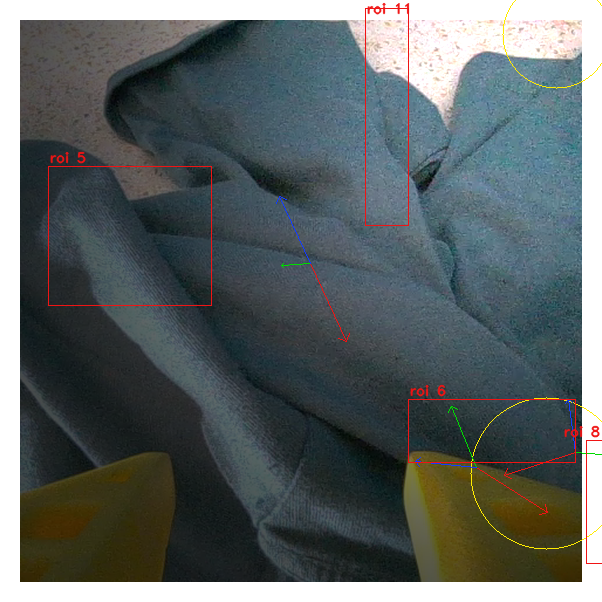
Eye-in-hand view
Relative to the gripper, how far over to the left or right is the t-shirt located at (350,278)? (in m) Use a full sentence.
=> With respect to the gripper tips, the lateral displacement of the t-shirt located at (350,278) is 0.016 metres to the right.
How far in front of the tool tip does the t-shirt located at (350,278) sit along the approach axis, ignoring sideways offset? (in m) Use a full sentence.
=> The forward distance from the fingertips along the tool axis to the t-shirt located at (350,278) is 0.043 metres.
